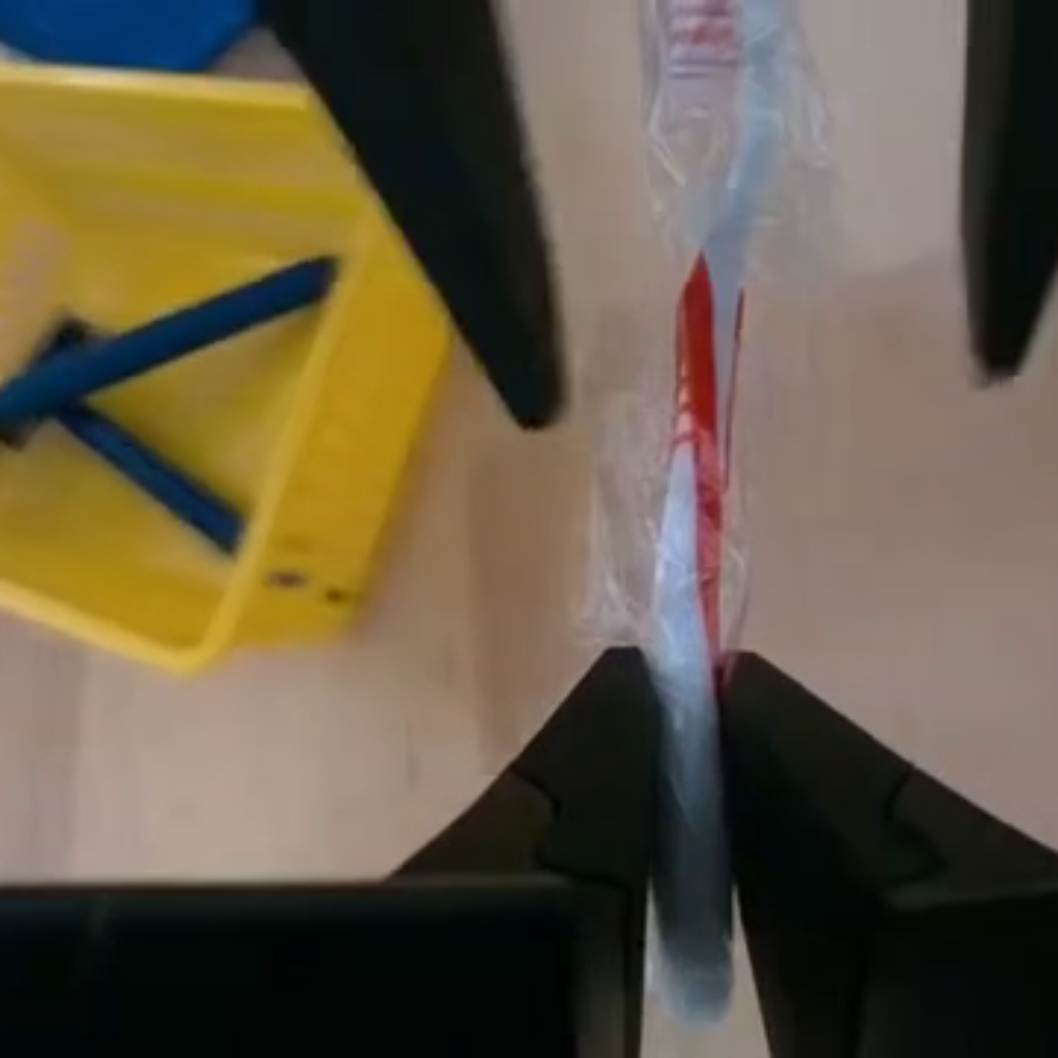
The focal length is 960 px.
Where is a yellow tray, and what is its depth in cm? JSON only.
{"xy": [83, 192], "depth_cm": 24.9}
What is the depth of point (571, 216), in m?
0.229
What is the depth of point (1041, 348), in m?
0.189
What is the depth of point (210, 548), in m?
0.231
